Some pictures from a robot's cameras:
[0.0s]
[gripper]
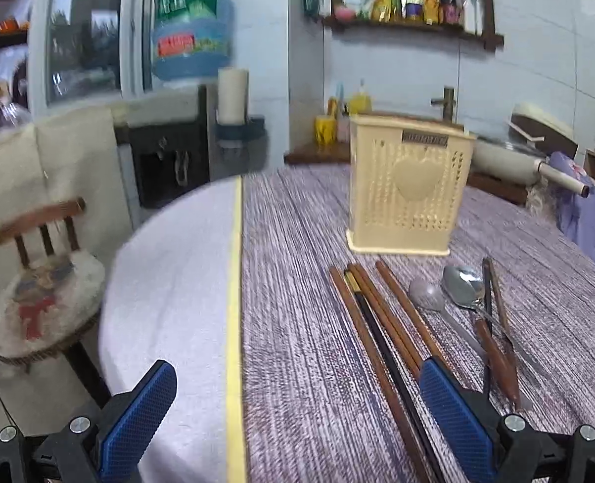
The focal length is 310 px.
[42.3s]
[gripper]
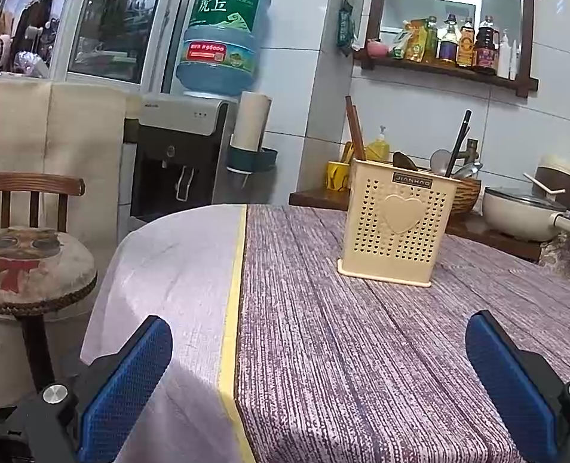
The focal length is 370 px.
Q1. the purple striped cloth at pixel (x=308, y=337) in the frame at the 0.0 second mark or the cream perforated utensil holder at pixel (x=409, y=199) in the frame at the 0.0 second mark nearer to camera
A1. The purple striped cloth is the nearer one.

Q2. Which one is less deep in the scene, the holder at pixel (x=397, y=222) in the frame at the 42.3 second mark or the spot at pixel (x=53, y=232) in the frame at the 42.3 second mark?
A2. Looks like the holder at pixel (x=397, y=222) in the frame at the 42.3 second mark.

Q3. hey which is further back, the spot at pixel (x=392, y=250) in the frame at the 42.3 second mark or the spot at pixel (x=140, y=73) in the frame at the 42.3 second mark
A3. Looks like the spot at pixel (x=140, y=73) in the frame at the 42.3 second mark.

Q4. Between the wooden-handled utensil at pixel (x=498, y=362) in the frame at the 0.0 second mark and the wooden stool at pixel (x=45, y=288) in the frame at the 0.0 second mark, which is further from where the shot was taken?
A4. It would be the wooden stool.

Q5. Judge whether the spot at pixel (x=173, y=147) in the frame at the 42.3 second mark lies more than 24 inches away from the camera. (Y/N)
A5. Y

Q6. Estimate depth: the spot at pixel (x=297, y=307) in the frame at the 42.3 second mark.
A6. About 14.9 inches.

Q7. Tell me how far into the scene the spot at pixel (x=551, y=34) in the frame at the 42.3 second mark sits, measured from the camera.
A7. The camera is 41.8 inches from the spot at pixel (x=551, y=34) in the frame at the 42.3 second mark.

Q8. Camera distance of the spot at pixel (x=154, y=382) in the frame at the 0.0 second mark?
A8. Depth: 3.4 inches.

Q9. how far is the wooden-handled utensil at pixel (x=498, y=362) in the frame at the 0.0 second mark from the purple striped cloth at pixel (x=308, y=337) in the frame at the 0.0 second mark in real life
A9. Roughly 6.1 inches.

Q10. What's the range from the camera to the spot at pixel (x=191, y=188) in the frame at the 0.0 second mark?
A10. The depth is 35.7 inches.

